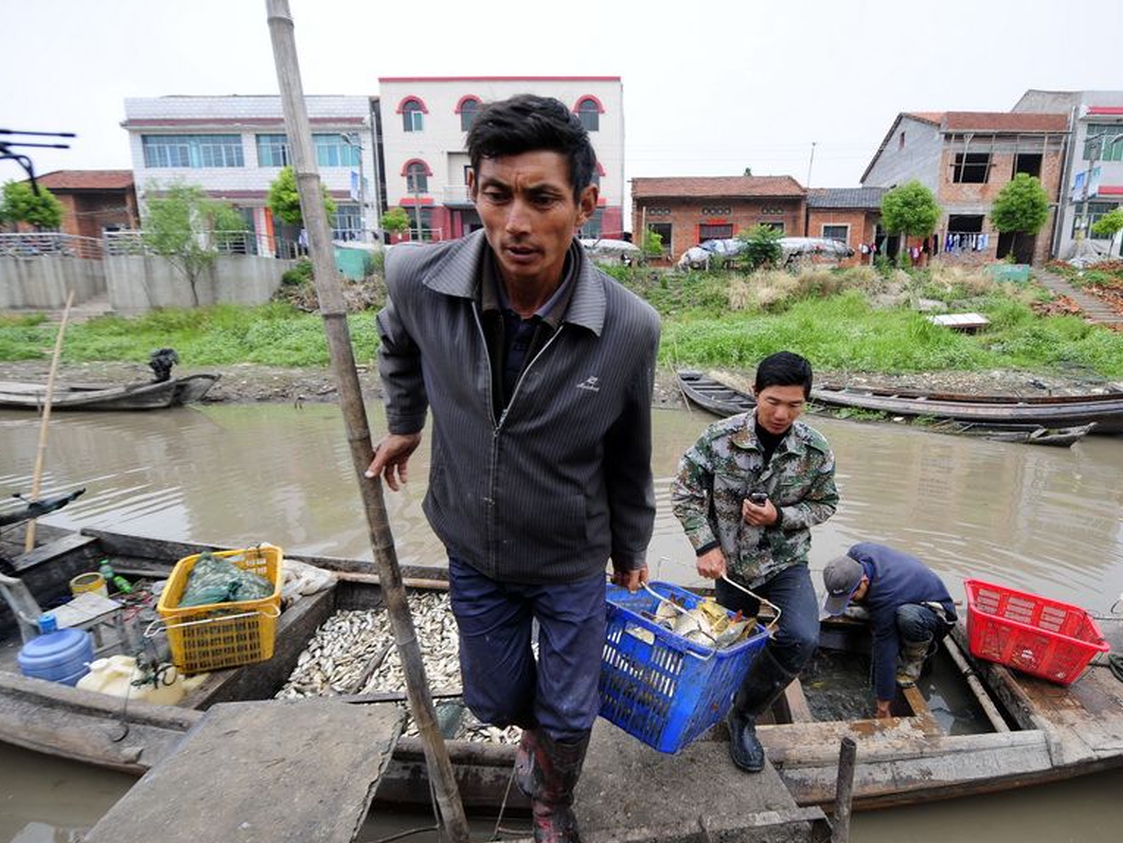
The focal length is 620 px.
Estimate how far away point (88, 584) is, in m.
4.033
